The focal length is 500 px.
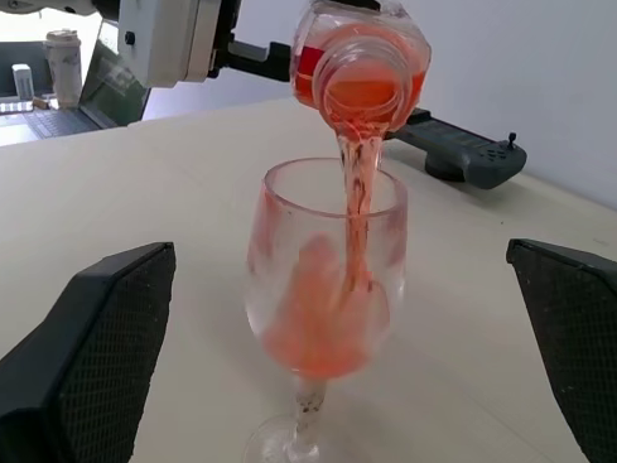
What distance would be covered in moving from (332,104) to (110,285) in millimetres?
151

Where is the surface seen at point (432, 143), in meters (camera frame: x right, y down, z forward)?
(0.152, -0.109, 0.618)

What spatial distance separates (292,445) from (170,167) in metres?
0.41

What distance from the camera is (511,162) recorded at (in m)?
0.56

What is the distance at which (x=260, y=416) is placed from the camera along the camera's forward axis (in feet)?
1.01

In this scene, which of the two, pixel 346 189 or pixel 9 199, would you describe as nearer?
pixel 346 189

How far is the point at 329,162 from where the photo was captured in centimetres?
21.0

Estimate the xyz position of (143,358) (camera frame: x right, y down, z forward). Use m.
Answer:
(-0.027, 0.021, 0.082)

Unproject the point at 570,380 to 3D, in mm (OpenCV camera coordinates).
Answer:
(43, 24, 84)

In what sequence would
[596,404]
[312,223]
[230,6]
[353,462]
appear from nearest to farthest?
[596,404] → [312,223] → [230,6] → [353,462]

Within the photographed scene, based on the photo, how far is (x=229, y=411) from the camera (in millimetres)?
309

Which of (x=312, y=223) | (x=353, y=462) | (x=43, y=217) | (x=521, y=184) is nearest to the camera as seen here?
(x=312, y=223)

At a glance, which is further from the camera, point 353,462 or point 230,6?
point 353,462

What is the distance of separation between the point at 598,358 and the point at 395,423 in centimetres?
26.0

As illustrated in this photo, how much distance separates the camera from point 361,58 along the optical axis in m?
0.20

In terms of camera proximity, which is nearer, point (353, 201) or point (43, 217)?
point (353, 201)

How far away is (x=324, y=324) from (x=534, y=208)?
0.48 m

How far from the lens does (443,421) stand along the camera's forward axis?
12.57 inches

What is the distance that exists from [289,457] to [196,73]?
0.703 feet

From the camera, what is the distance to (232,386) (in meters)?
0.33

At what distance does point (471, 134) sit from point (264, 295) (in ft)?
1.72

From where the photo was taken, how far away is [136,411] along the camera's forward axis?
8.0 cm

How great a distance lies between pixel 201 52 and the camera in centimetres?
20.5
